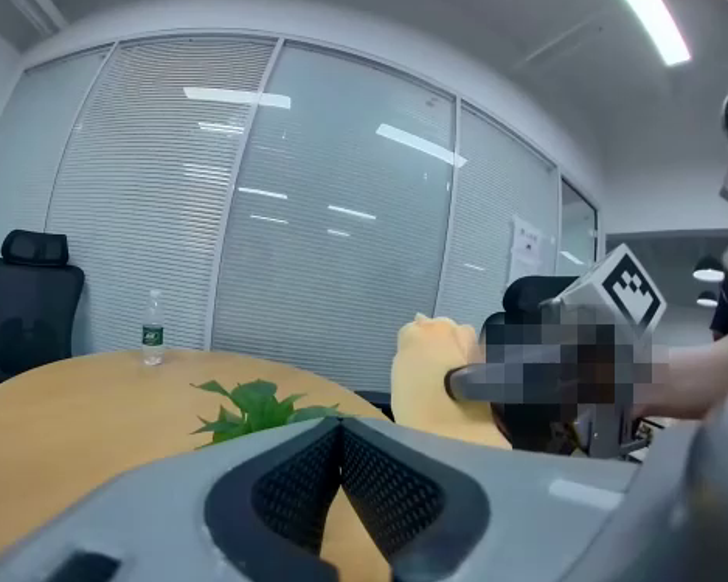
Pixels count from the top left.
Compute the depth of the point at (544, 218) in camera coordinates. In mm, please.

1539 mm.

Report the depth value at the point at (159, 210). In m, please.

0.795 m.

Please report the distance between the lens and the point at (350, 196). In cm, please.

107.2 cm.

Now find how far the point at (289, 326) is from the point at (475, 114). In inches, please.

69.8 in.

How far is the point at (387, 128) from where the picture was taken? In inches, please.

44.2 in.

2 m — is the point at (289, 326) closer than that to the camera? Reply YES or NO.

YES.

